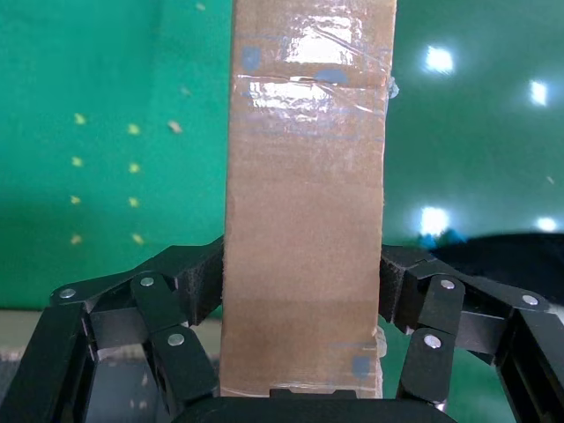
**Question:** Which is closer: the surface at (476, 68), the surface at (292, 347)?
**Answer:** the surface at (292, 347)

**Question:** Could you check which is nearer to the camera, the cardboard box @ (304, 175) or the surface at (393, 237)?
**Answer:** the cardboard box @ (304, 175)

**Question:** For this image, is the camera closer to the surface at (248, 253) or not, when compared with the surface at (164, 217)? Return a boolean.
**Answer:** true

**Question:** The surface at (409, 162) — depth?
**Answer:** 71.9 cm

